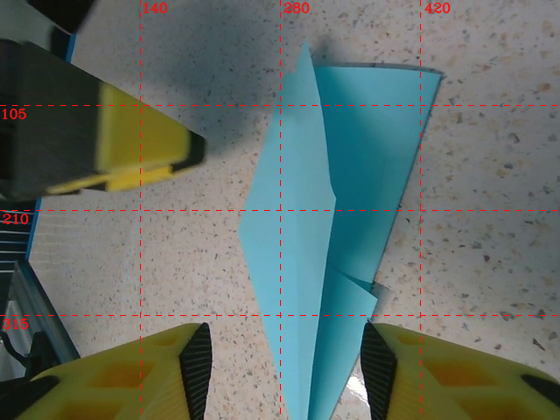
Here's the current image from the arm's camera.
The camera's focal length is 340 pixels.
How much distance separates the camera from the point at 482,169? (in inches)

5.2 in

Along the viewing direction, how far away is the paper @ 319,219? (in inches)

6.4 in

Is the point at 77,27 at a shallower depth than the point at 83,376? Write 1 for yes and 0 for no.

0

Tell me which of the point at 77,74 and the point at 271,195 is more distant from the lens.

the point at 271,195

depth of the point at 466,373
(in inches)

2.7 in

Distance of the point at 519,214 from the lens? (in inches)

4.8 in

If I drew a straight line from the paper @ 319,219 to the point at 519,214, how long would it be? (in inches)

3.1 in

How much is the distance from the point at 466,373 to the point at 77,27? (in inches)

9.1 in

